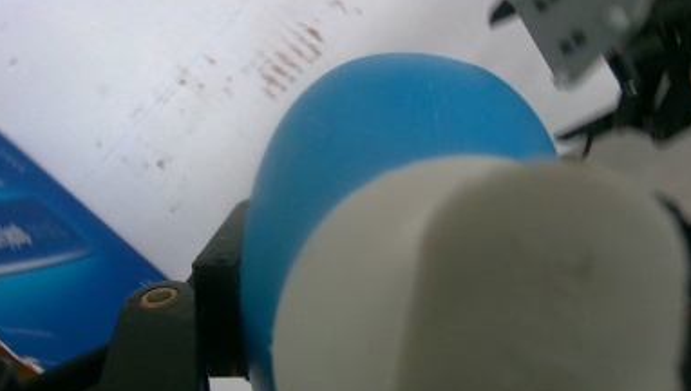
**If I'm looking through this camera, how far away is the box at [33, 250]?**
0.263 m

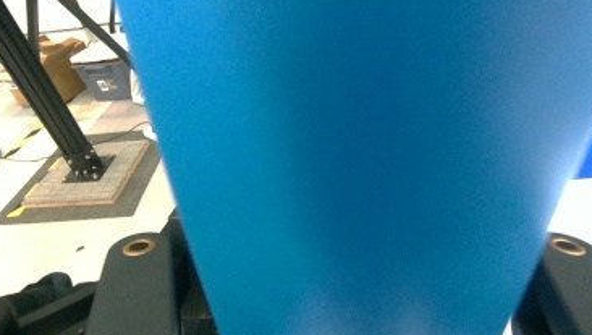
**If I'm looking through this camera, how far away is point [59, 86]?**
2.143 m

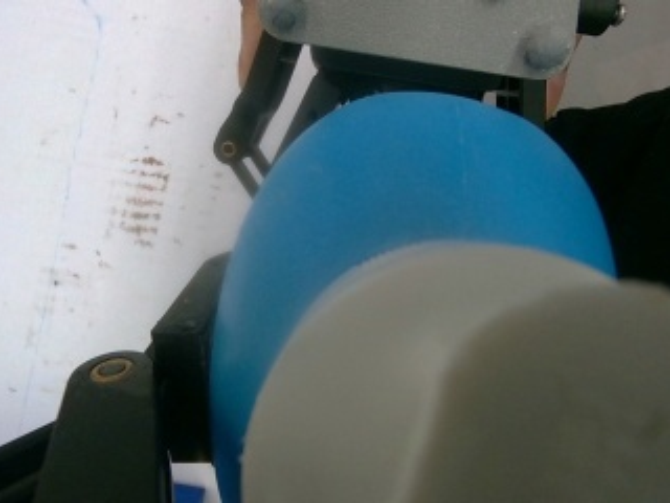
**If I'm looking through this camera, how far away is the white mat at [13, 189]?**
0.362 m

